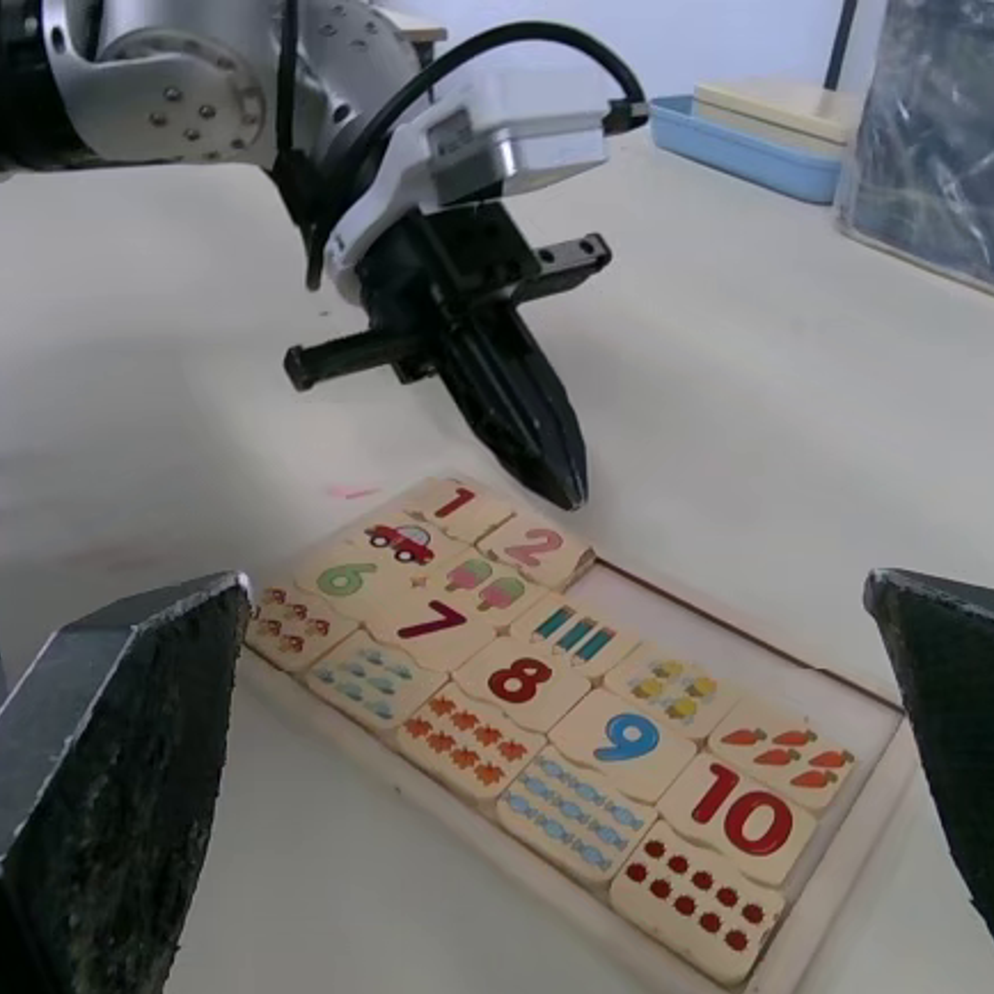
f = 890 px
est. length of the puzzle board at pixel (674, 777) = 19.9 centimeters.
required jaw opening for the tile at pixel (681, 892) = 3.5 centimeters.
